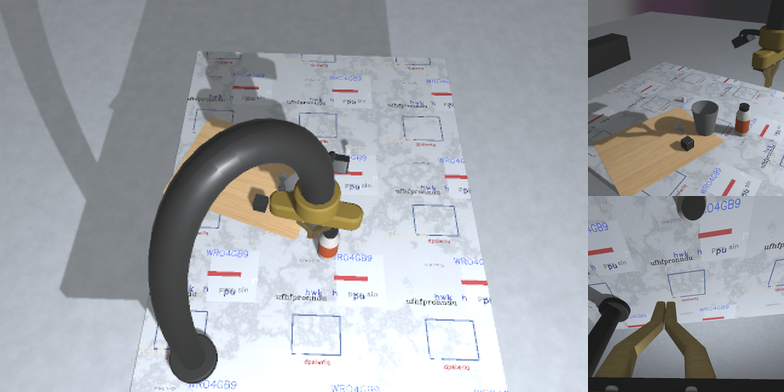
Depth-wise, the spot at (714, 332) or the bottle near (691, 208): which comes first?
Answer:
The bottle near (691, 208)
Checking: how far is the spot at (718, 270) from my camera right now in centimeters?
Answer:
33.1 cm
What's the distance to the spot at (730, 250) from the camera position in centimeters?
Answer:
30.2 cm
